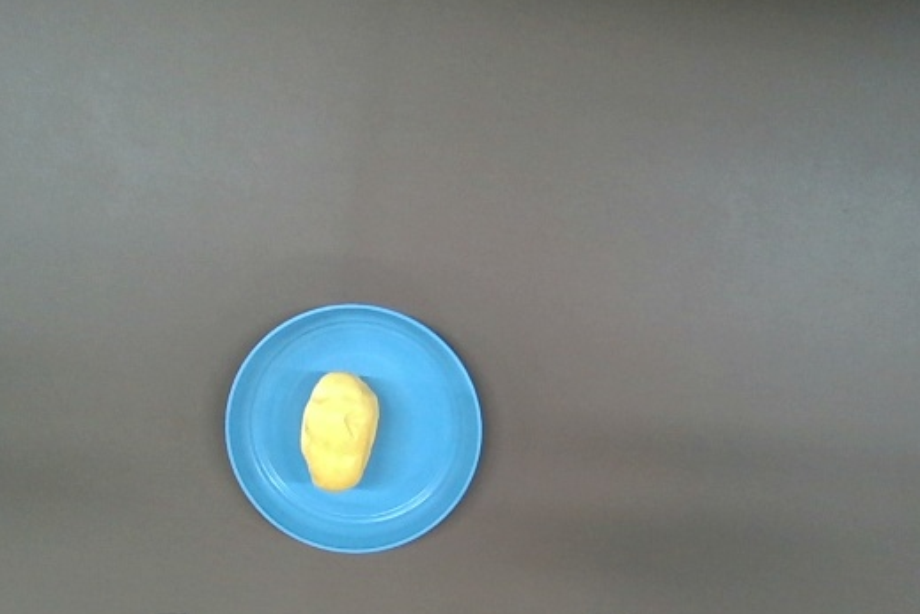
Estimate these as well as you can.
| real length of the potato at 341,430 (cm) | 8.7 |
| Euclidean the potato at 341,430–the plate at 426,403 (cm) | 8.2 |
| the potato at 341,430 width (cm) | 5.4 |
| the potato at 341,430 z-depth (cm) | 49.4 |
